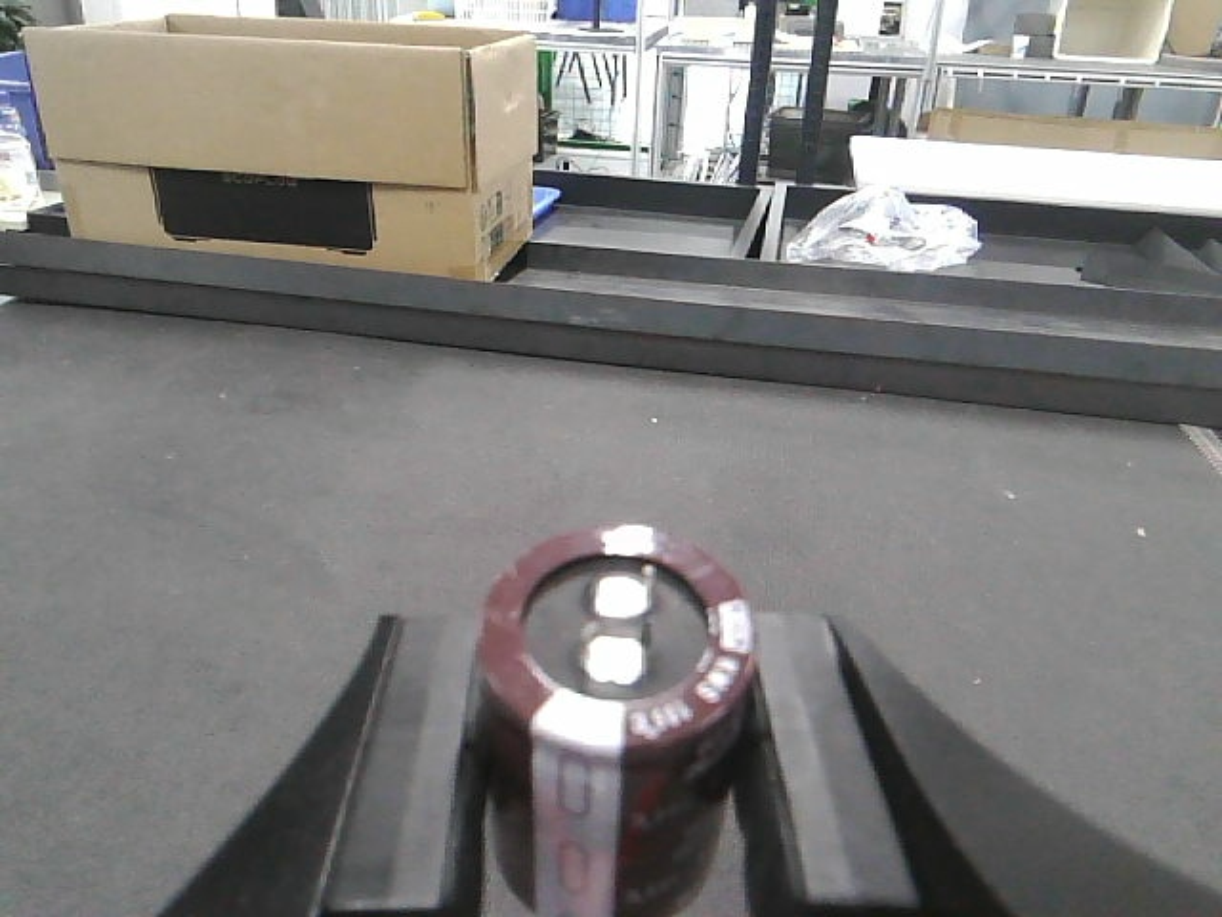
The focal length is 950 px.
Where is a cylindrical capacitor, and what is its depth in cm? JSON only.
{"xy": [617, 640], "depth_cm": 9.9}
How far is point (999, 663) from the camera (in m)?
0.581
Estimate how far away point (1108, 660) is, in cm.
58.6
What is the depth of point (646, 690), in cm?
9.4
